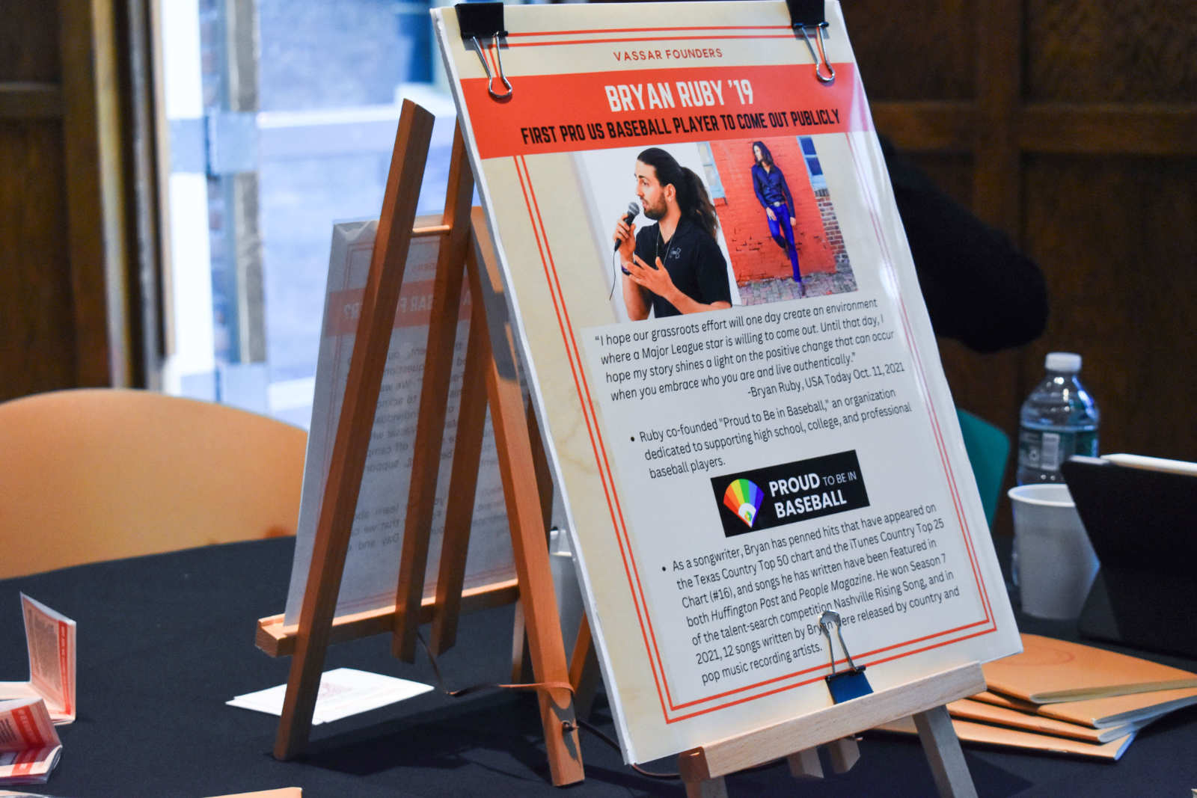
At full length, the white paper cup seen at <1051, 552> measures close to 90 millimeters.
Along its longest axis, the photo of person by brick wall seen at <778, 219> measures 93 millimeters.
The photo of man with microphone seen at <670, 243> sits 1051 millimeters from the camera.
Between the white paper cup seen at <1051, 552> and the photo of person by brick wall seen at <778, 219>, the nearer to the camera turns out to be the photo of person by brick wall.
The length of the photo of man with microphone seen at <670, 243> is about 90 millimeters.
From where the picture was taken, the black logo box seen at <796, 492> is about 1052 millimeters away.
